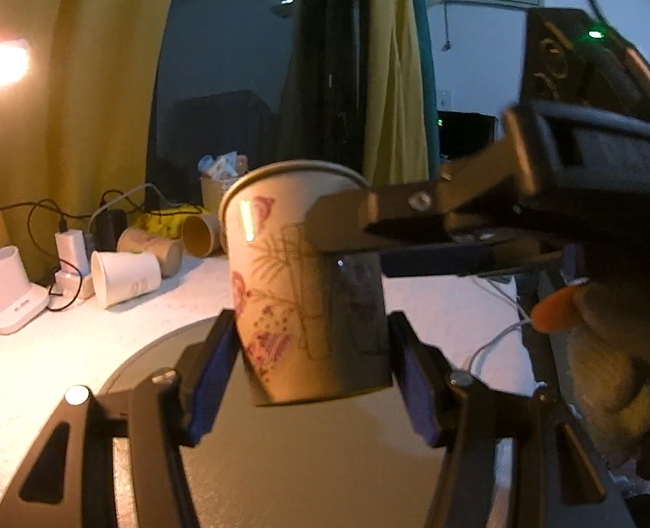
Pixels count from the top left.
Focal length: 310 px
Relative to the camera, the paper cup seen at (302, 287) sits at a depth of 9.8 centimetres.
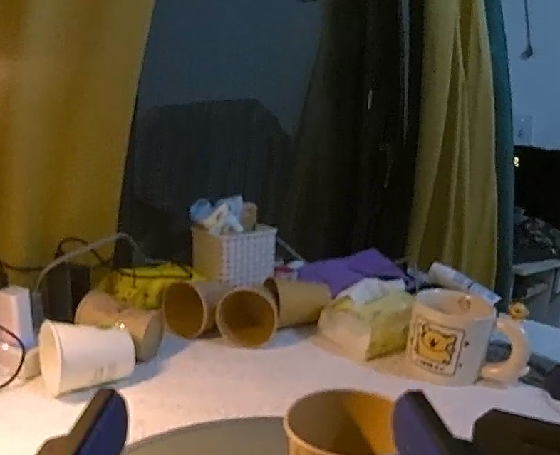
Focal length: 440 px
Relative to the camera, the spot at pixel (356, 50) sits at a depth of 124.0 centimetres.
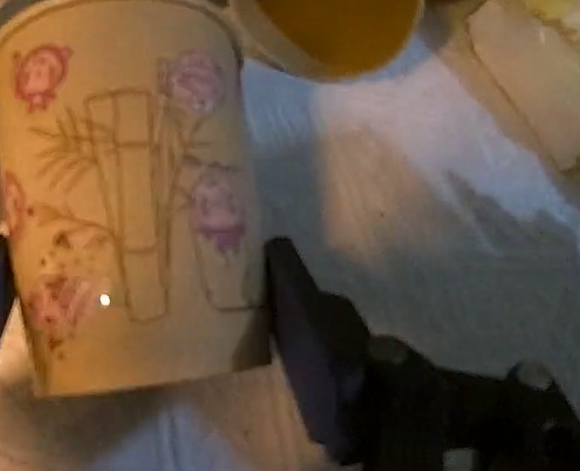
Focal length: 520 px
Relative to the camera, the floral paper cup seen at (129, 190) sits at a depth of 9.5 centimetres.
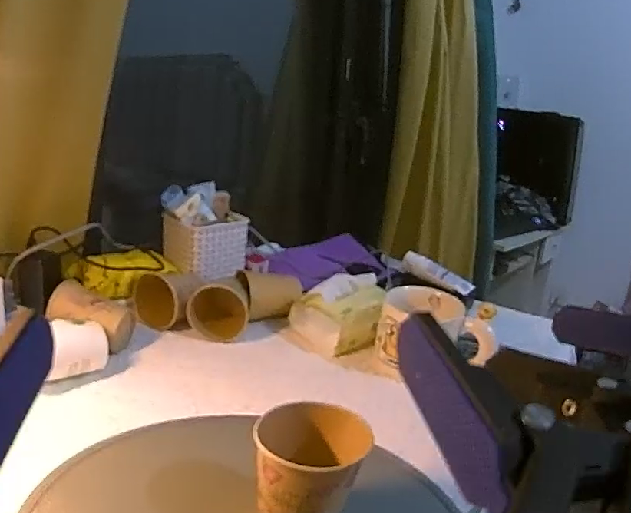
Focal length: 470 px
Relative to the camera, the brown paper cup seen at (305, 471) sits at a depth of 25.0 centimetres.
